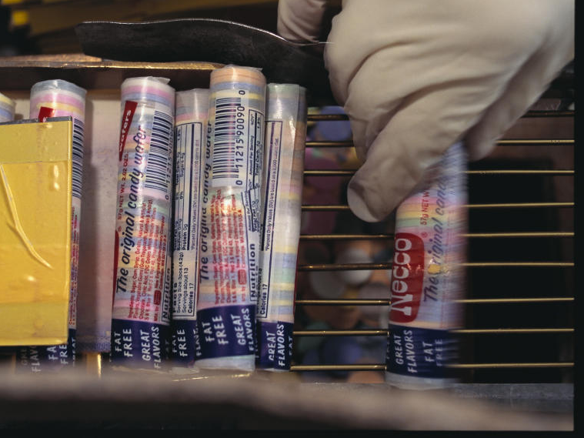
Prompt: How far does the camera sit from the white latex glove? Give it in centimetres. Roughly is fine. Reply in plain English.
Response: 30 centimeters.

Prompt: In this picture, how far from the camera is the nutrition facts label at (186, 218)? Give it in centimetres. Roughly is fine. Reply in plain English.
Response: I'd say 33 centimeters.

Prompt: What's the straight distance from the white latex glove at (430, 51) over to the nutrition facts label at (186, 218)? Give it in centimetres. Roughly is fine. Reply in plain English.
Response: Around 13 centimeters.

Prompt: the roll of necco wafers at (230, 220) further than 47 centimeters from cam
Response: no

